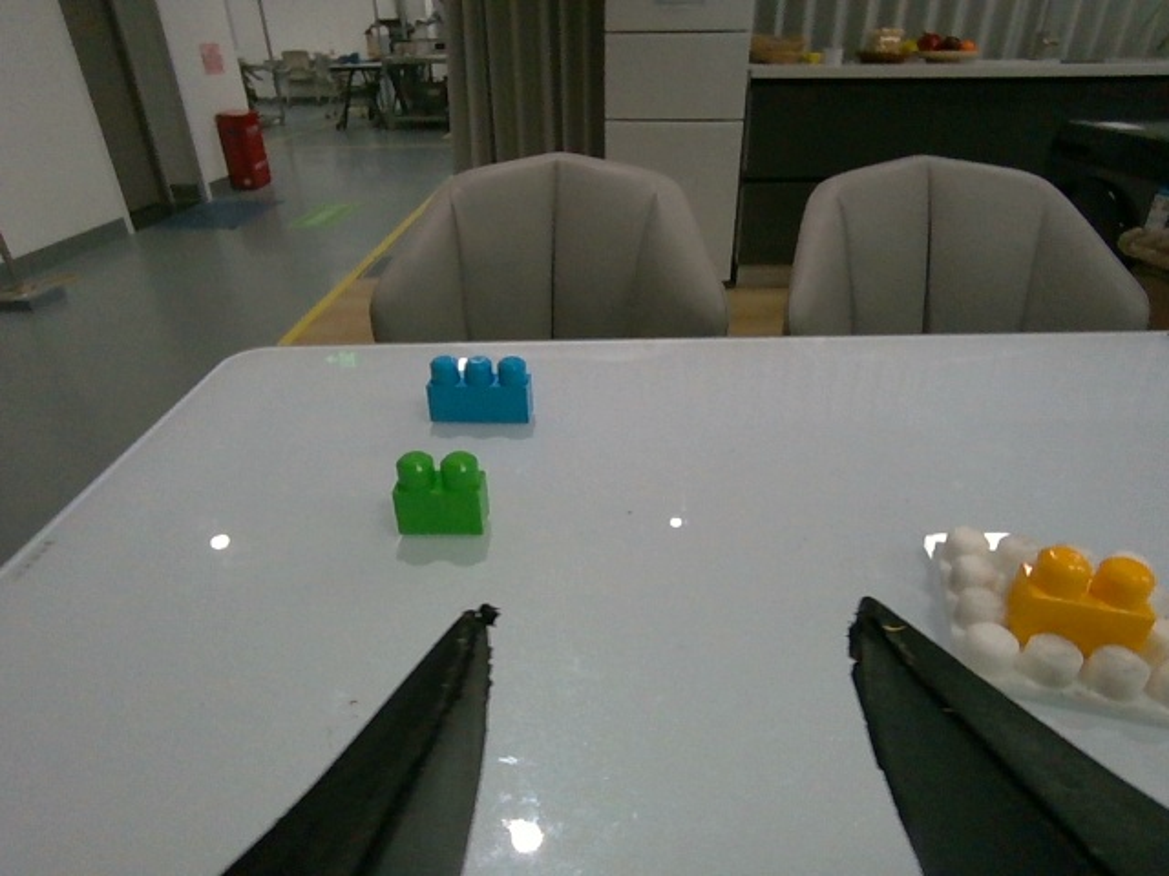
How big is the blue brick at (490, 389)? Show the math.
Real size ≈ 9.9 cm
Endpoints: (428, 389), (530, 389)
Size in pixels = 530 − 428 = 102 px
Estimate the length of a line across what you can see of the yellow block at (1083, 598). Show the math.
Real size ≈ 4.7 cm
Endpoints: (1076, 643), (1090, 562)
Size in pixels = √((1090 − 1076)² + (643 − 562)²) = 82 px
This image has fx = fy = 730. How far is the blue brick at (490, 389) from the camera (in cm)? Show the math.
Distance = focal length × real size ÷ size in pixels = 730 × 9.9 ÷ 102 = 70.9 cm
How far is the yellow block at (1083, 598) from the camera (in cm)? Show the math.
Distance = focal length × real size ÷ size in pixels = 730 × 4.7 ÷ 82 = 41.8 cm
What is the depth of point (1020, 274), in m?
1.046
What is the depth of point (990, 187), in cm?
105.2
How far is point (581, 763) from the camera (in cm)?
37.8
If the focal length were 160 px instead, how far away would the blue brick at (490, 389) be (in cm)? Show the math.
Distance = focal length × real size ÷ size in pixels = 160 × 9.9 ÷ 102 = 15.5 cm
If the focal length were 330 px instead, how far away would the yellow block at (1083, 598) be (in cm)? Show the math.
Distance = focal length × real size ÷ size in pixels = 330 × 4.7 ÷ 82 = 18.9 cm
